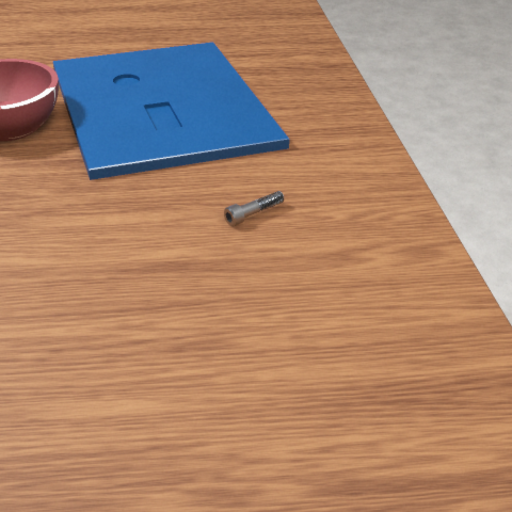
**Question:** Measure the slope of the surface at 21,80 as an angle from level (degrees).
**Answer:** About 69 deg

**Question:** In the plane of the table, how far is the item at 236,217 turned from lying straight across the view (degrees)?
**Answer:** About 37 deg

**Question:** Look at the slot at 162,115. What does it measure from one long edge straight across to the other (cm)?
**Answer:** About 2.0 cm

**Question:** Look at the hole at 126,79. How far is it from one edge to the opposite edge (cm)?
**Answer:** About 2.2 cm

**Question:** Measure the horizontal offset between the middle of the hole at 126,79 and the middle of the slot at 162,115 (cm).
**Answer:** About 6.8 cm

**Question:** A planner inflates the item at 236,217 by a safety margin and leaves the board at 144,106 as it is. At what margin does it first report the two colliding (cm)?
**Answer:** About 5.9 cm

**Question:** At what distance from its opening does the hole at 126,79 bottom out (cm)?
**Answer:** About 0.3 cm

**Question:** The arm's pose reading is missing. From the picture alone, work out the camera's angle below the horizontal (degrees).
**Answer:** About 39 deg

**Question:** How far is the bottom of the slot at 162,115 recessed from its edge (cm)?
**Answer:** About 0.3 cm

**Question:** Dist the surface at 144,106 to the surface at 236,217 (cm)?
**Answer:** About 15.9 cm

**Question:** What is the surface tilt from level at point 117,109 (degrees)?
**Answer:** About 0 deg

